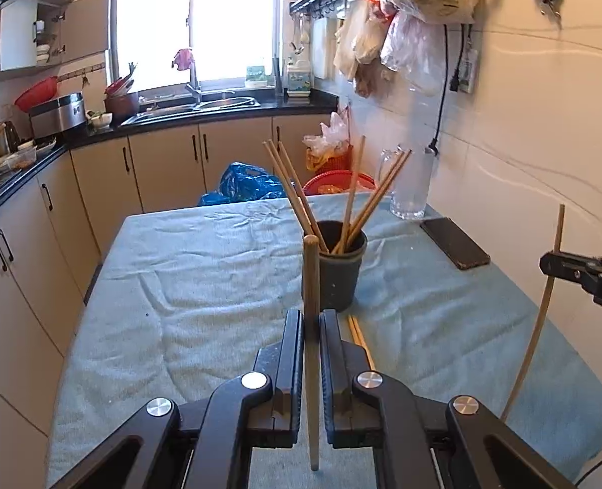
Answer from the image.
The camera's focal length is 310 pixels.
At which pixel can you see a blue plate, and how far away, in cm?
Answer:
Not visible.
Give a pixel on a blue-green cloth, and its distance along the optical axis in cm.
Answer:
x=194, y=286, 44.5 cm
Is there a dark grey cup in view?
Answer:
Yes.
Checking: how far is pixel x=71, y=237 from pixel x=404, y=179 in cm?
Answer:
About 149.7 cm.
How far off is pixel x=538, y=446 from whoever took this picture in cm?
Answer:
About 20.9 cm.
